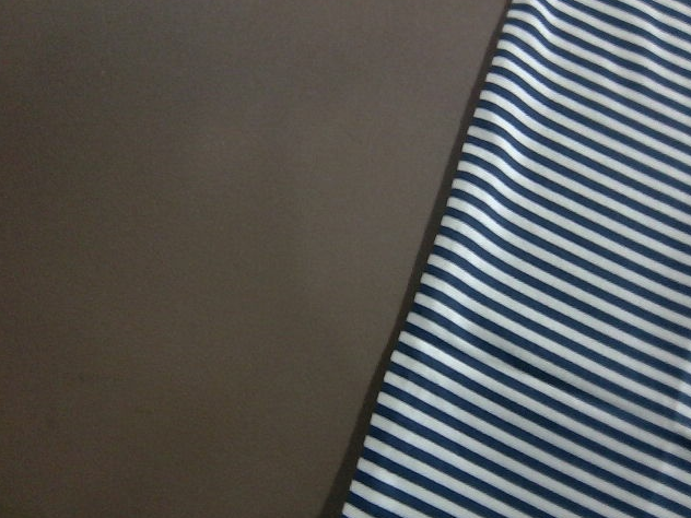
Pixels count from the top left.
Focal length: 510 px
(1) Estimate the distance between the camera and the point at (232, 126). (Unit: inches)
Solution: Around 6.6 inches.
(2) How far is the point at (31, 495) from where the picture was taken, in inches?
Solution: Around 5.8 inches.
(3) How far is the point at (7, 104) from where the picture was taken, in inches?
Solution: Around 6.7 inches.
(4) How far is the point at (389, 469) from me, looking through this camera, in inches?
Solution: Around 5.7 inches.
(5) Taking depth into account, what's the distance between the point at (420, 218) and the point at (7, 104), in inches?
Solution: Around 5.6 inches.
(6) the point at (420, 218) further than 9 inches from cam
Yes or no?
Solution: No.
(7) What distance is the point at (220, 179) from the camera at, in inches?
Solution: Around 6.5 inches.
